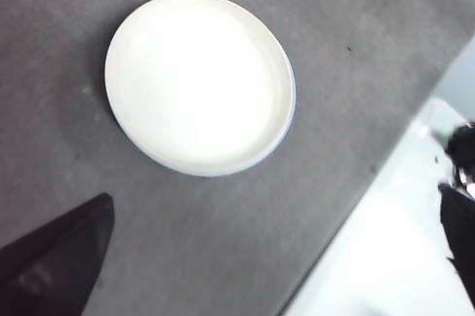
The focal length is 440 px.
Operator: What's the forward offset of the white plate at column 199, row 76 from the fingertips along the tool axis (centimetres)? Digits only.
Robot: 36.5
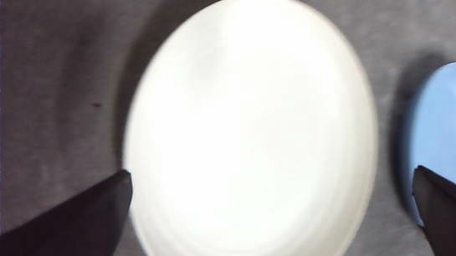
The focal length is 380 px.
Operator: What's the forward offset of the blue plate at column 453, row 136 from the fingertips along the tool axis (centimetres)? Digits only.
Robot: 28.2
